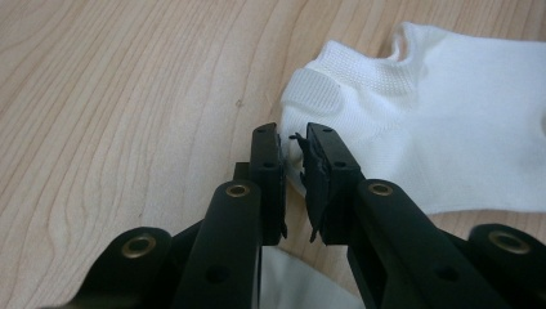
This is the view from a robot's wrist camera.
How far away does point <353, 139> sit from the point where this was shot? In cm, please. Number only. 10.4
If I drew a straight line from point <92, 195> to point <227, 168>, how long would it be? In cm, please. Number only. 5.8
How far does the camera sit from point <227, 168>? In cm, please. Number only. 11.8
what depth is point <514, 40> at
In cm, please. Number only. 12.9
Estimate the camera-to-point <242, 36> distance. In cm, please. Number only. 13.4
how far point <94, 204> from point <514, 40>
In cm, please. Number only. 20.1
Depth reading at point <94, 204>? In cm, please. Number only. 11.5
